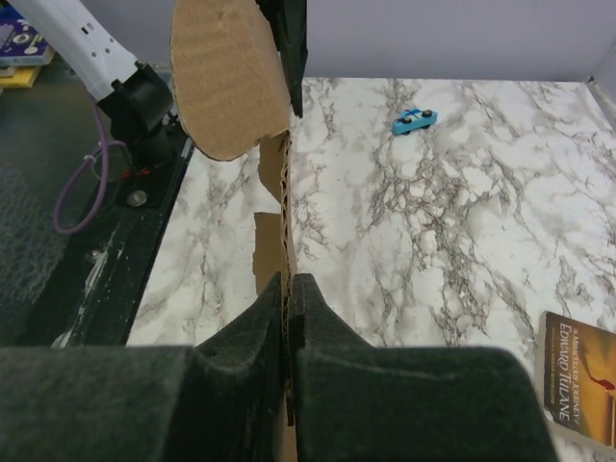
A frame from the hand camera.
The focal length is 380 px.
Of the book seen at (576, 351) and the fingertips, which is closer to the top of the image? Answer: the fingertips
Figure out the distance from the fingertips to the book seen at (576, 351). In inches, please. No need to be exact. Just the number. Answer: 16
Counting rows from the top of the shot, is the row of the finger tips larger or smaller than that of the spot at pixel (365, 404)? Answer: smaller
